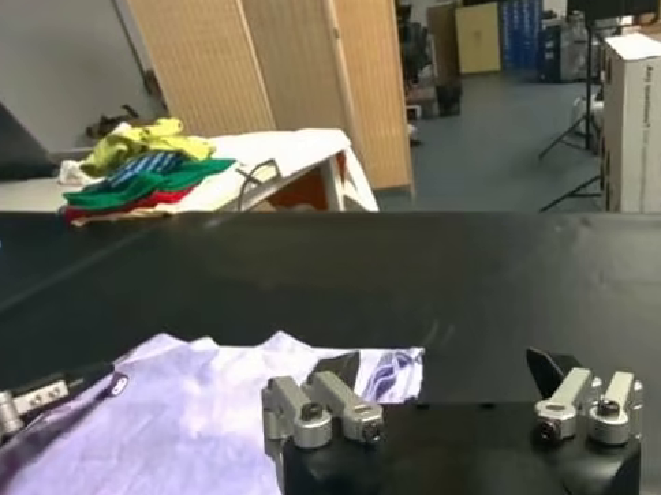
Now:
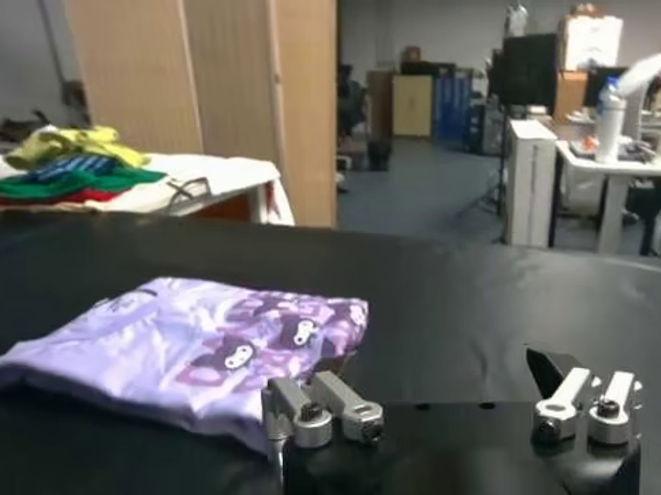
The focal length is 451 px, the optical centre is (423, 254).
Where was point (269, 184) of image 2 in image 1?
[341, 154]
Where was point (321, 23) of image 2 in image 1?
out of view
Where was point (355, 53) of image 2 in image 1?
out of view
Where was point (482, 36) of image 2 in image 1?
out of view
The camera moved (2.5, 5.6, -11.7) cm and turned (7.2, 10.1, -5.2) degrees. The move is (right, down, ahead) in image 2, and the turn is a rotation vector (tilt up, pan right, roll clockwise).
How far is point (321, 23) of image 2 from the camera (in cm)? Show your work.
In image 1: out of view, so can't triangulate
Depth by eye ≈ 219.1 cm
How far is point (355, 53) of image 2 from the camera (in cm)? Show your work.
In image 1: out of view, so can't triangulate
Depth by eye ≈ 624.5 cm
